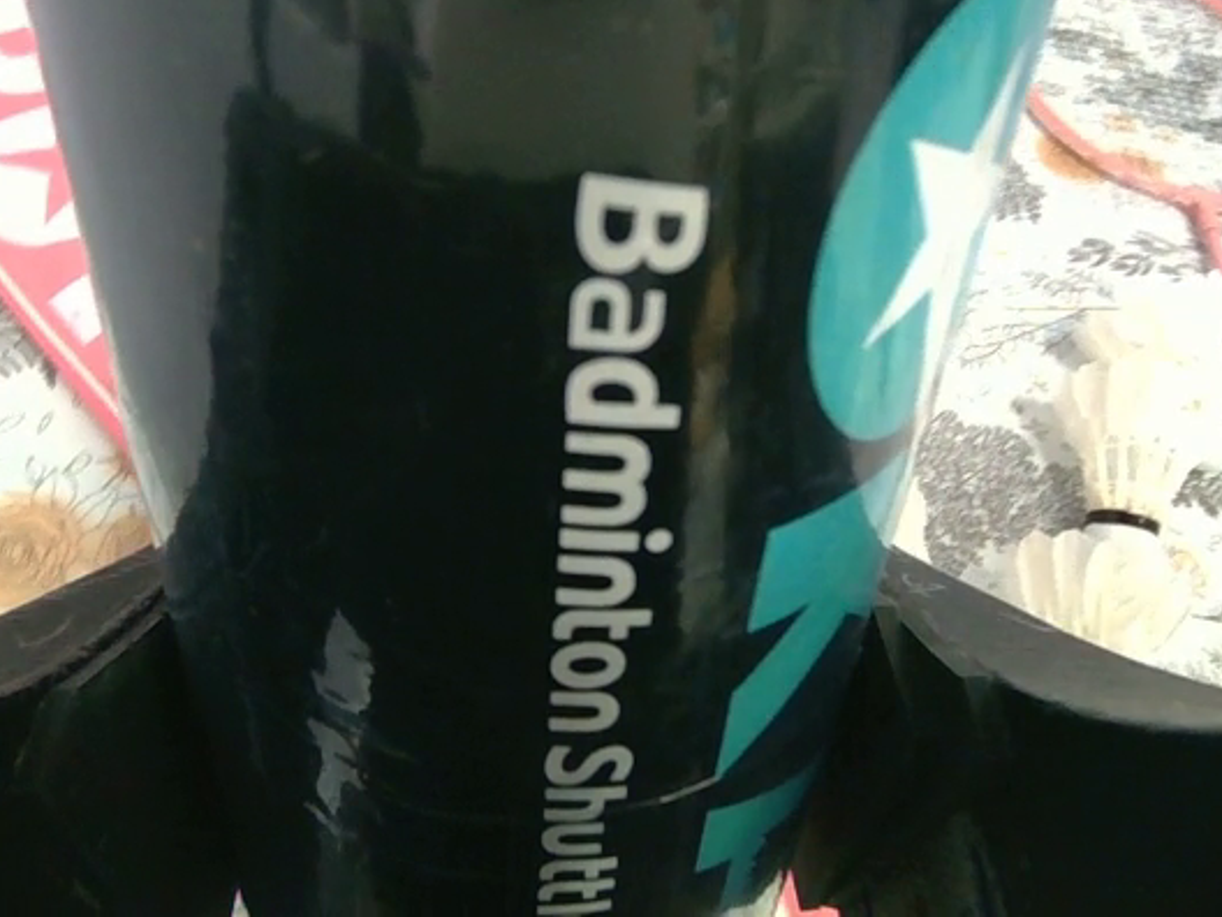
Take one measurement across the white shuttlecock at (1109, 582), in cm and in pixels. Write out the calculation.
Real size ≈ 7.1 cm
Opposite edges: (1021, 546), (1186, 614)
Apparent size = sqrt((1186 - 1021)^2 + (614 - 546)^2) = 178 px
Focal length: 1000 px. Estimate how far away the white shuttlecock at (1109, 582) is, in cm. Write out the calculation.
Depth = focal length * real size / apparent size = 1000 * 7.1 / 178 = 39.9 cm
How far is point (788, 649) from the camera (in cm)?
7.4
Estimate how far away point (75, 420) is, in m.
0.388
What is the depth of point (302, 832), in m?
0.083
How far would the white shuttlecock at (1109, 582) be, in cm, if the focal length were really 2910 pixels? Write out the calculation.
Depth = focal length * real size / apparent size = 2910 * 7.1 / 178 = 116.1 cm
